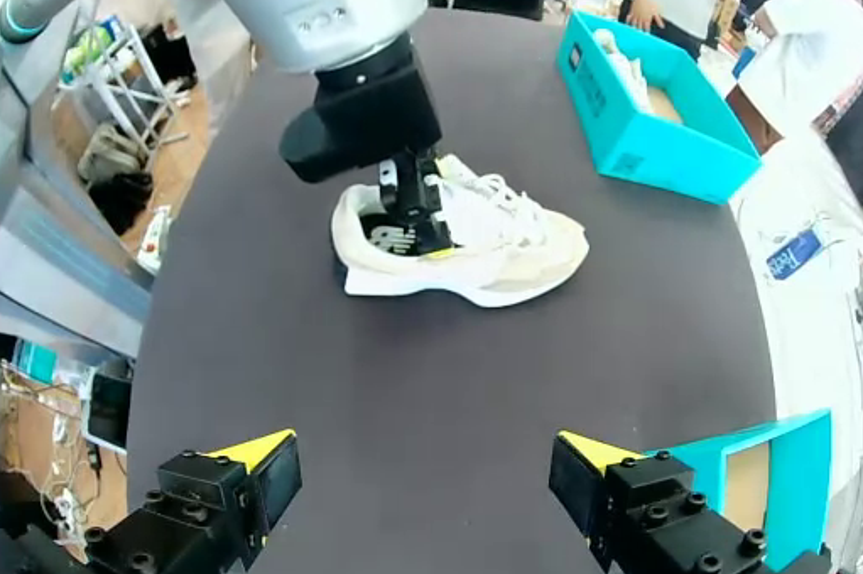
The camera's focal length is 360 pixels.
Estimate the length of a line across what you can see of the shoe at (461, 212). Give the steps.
Actual span ≈ 13.0 cm
Edge pixels: (455, 292), (466, 167)
Apparent span = √((466 − 455)² + (292 − 167)²) = 125 px
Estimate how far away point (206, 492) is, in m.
0.062
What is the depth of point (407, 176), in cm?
23.1
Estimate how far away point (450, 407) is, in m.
0.361
